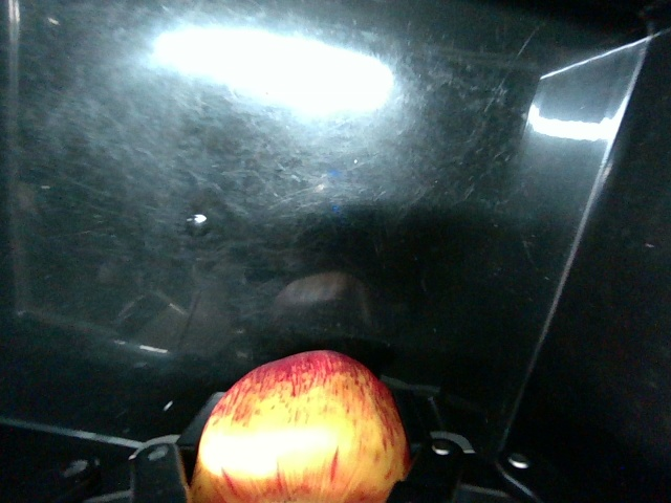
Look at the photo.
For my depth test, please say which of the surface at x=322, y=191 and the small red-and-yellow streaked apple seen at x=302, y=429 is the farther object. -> It would be the surface at x=322, y=191.
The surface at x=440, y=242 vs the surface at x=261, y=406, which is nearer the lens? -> Should be the surface at x=261, y=406.
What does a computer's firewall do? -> It monitors network traffic and blocks connections that break its security rules.
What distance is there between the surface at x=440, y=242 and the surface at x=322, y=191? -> Around 5.1cm, point to point.
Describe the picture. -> A red and yellow apple sits between black gripper fingers in front of a dark, scratched, shiny surface reflecting a bright light.
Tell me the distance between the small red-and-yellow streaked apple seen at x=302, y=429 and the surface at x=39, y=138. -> I'd say 14.8cm.
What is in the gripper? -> A red and yellow apple
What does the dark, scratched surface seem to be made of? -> Shiny black plastic
